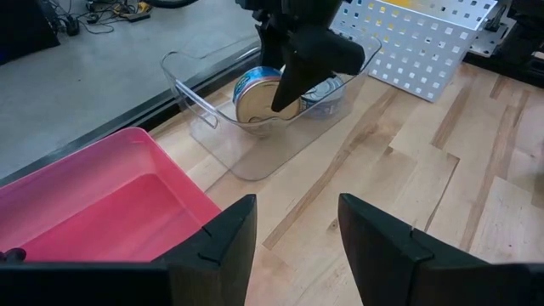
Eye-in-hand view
As the wrist camera sees it, which direction, right or left, brings the gripper toward contact with the can @ (x=325, y=94)?
=> Right.
If a hook dragged the pink tray @ (x=110, y=206) horizontally until it lined up with the picture's centre, would it move right or left?
=> Right.
